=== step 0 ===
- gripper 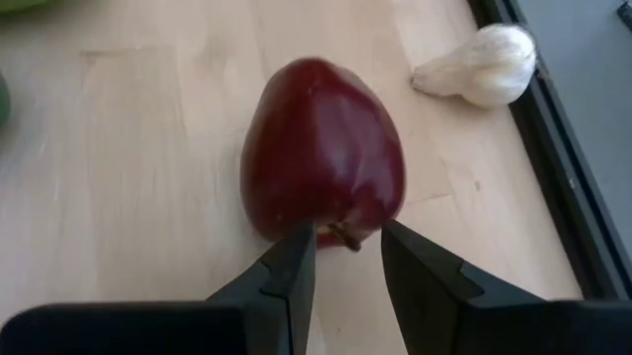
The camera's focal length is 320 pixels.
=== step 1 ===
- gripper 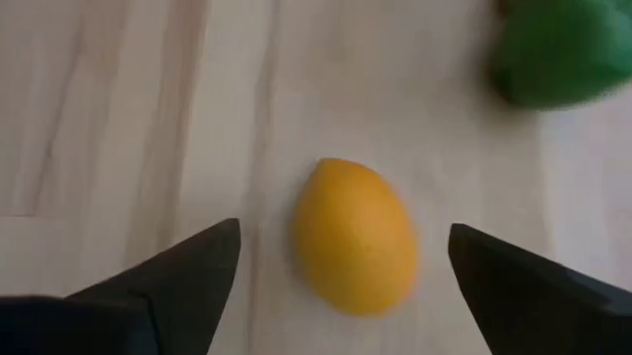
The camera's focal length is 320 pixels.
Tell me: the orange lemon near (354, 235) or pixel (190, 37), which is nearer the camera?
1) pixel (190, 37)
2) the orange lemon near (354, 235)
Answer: 2
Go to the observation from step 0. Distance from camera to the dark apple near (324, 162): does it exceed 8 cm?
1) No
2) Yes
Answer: 2
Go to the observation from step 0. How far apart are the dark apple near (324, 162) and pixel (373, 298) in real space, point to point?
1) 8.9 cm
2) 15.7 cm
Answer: 1
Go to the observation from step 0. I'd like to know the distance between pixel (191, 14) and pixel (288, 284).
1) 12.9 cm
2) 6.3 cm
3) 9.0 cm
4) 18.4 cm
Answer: 4
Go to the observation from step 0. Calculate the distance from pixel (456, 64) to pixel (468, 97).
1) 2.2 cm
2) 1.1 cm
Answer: 1
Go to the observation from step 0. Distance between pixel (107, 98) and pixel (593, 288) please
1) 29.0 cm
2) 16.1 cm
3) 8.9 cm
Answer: 1
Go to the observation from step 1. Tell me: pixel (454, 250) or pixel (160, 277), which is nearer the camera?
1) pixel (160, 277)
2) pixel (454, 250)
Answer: 1
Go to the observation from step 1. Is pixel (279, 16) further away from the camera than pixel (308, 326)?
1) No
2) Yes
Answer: 2
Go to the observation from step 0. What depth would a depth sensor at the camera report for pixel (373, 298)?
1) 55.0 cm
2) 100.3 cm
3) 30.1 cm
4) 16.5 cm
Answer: 4
